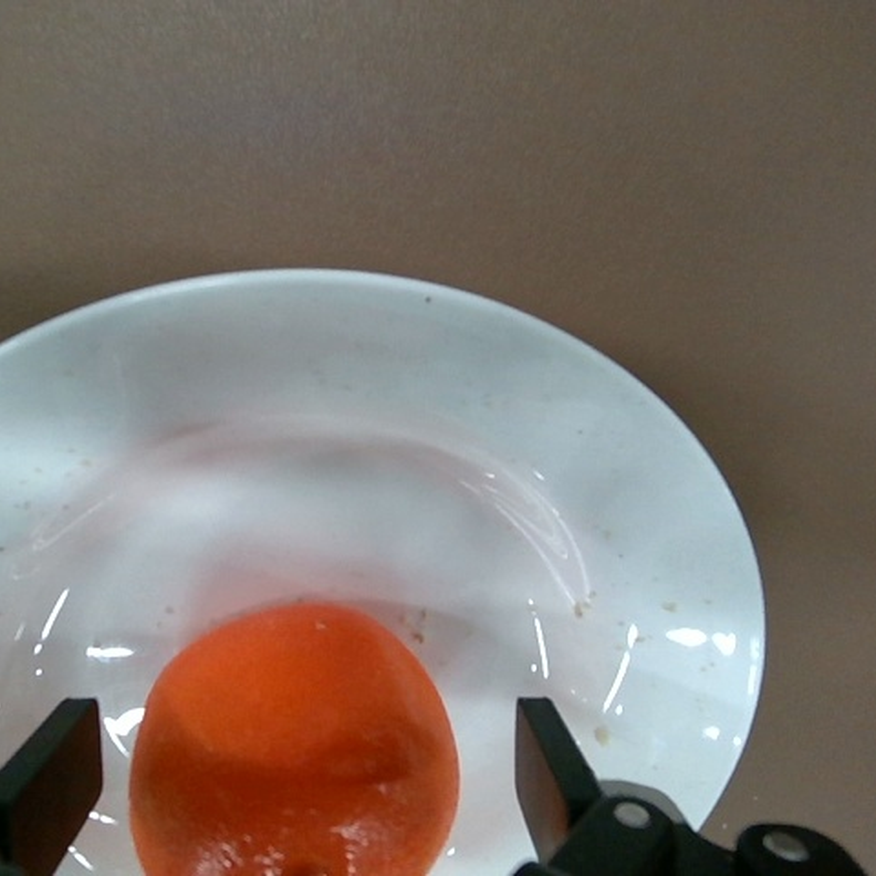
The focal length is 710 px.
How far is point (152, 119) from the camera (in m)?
0.14
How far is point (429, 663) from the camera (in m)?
0.19
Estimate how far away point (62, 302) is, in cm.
15.3
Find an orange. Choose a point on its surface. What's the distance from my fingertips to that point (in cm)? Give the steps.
Where the fingertips would meet: pixel (310, 713), depth ~ 16.4 cm
Orange: pixel (296, 740), depth ~ 13.7 cm
Ahead = object depth - fingertip depth = 13.7 - 16.4 = -2.7 cm
Right of the fingertips ~ -0.1 cm
Down from the fingertips ~ -0.5 cm
Distance = sqrt(ahead**2 + right**2 + down**2) = sqrt((-2.7)**2 + (-0.1)**2 + (-0.5)**2) = 2.7 cm
